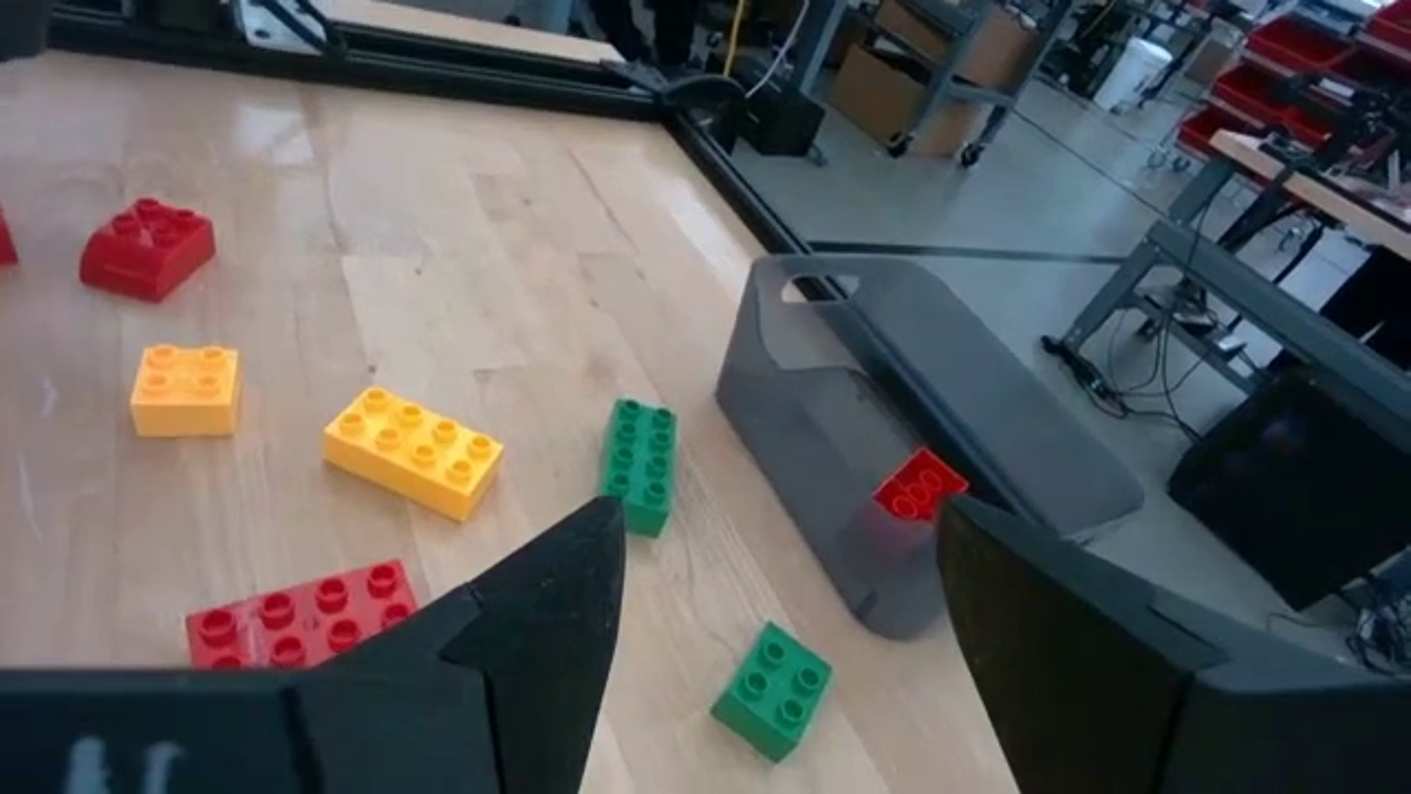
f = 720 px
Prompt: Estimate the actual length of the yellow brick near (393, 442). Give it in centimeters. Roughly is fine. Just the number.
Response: 7

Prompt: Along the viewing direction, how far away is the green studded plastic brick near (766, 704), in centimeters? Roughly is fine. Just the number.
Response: 26

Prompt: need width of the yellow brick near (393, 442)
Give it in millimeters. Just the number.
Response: 35

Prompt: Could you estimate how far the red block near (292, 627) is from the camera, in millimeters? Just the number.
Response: 225

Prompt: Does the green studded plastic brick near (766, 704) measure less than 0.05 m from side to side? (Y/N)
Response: Y

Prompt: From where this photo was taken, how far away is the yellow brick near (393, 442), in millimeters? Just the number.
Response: 284

